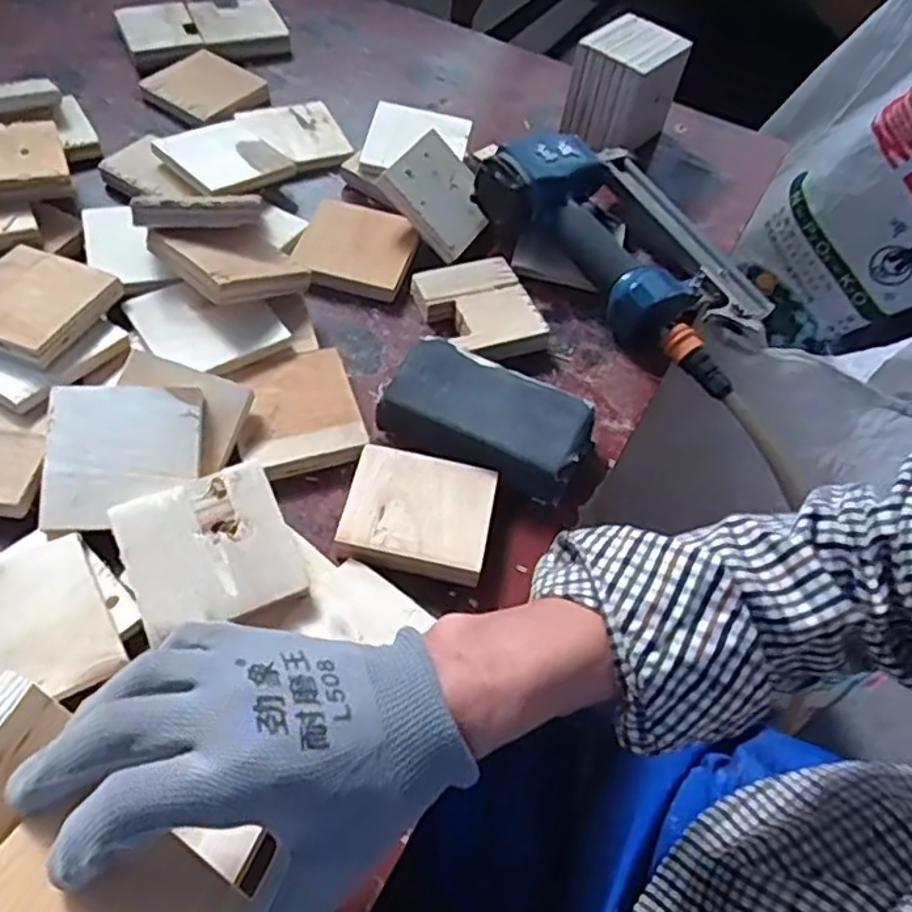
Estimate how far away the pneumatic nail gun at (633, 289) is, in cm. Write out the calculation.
Edge pixels: (479, 157), (732, 390)
Physical size ≈ 28.6 cm
Size in pixels = √((732 − 479)² + (390 − 157)²) = 344 px
Focal length ≈ 760 px
Depth = focal length × physical size ÷ size in pixels = 760 × 28.6 ÷ 344 = 63.2 cm
